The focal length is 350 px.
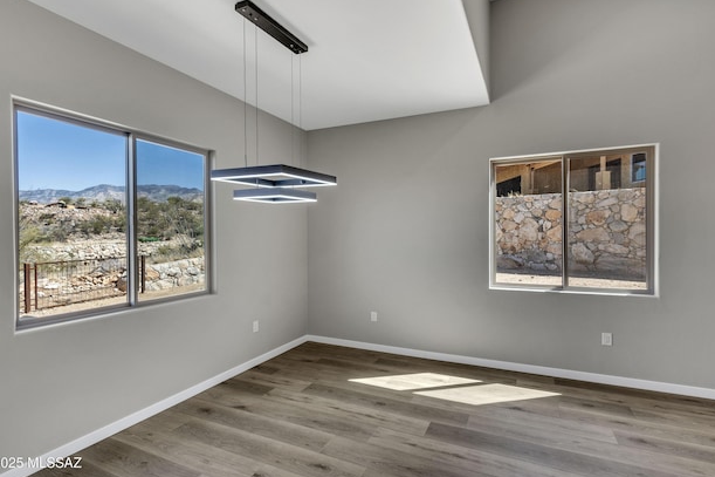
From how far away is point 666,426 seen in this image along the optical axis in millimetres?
2655

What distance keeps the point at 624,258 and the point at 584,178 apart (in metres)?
0.87

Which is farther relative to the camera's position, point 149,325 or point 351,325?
point 351,325

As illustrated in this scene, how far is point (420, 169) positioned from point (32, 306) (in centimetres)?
366

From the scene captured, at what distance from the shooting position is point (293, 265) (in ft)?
15.1

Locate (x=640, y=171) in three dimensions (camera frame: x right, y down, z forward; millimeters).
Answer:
(2722, -642, 3354)

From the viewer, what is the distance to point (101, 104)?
2.52 meters

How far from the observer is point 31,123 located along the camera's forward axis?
88.8 inches

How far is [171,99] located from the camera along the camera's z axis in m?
3.01

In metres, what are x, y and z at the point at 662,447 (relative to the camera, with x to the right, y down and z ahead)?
(2.09, 1.42, 2.40)

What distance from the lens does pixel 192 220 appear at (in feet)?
11.0

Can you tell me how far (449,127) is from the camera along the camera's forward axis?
3991mm

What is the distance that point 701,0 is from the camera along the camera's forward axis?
3.09m

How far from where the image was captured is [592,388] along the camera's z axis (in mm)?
3305

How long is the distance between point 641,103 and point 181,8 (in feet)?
12.8

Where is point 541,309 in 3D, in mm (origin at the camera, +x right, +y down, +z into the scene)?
(1905, 740, 3626)

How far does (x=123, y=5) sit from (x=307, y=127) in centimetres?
261

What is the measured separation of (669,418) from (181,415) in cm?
389

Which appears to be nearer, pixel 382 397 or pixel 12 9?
pixel 12 9

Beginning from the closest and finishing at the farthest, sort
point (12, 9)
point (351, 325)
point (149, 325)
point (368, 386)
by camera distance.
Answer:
point (12, 9) → point (149, 325) → point (368, 386) → point (351, 325)

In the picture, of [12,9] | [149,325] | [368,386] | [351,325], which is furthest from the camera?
[351,325]

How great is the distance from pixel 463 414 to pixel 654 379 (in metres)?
1.93

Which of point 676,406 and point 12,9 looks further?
point 676,406
